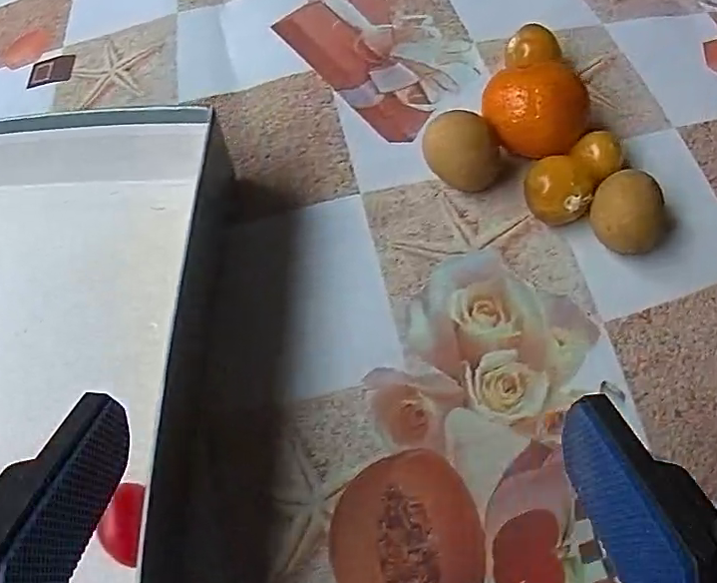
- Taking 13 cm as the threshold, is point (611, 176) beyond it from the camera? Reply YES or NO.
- YES.
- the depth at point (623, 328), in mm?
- 181 mm.
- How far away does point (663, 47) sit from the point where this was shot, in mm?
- 235 mm.
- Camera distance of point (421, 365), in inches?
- 7.1 in.
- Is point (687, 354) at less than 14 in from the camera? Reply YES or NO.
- YES.
